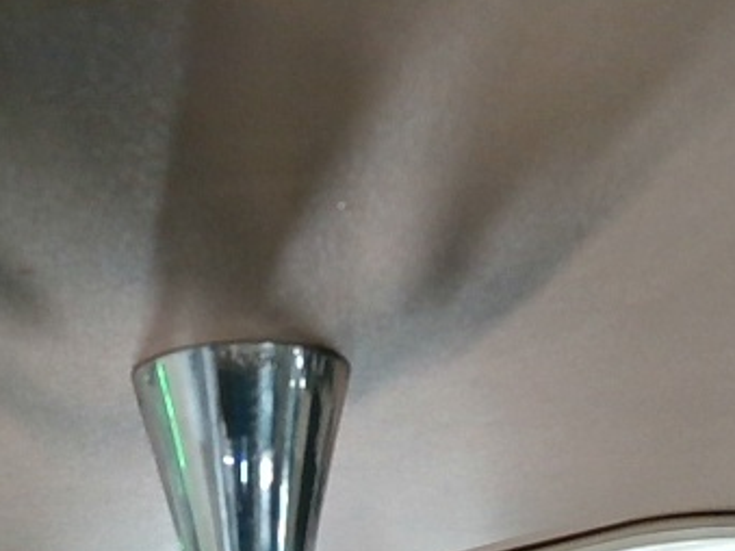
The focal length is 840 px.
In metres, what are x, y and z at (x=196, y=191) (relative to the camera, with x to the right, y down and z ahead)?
(-0.019, -0.009, 0.096)

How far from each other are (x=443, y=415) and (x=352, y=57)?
13.1cm

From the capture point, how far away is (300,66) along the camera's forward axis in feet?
0.256

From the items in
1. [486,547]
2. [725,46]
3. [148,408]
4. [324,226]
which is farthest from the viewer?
[486,547]

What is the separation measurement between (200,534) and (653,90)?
0.100 metres

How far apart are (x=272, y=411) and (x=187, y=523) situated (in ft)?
0.083

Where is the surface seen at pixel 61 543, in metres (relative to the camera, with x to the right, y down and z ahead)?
(-0.139, 0.121, 0.361)

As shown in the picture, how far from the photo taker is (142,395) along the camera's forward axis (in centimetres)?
14.9

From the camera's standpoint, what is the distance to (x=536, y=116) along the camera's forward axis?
0.088 meters

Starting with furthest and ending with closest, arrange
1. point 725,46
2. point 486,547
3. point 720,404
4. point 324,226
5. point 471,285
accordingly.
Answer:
point 486,547 > point 720,404 > point 471,285 > point 324,226 > point 725,46

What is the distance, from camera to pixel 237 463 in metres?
0.139

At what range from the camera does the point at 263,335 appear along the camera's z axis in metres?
0.139

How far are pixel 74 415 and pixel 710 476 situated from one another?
0.796 ft

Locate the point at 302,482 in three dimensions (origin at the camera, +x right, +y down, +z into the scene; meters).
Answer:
(-0.012, 0.037, 0.145)

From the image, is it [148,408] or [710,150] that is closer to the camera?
[710,150]

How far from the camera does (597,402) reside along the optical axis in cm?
19.7

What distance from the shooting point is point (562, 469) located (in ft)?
0.910

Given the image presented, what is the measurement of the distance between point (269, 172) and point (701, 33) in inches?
1.72

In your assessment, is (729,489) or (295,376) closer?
(295,376)

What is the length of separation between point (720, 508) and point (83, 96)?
0.414 meters

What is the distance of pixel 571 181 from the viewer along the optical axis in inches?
3.97

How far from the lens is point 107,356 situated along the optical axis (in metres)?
0.141

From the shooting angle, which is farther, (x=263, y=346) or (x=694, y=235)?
(x=263, y=346)
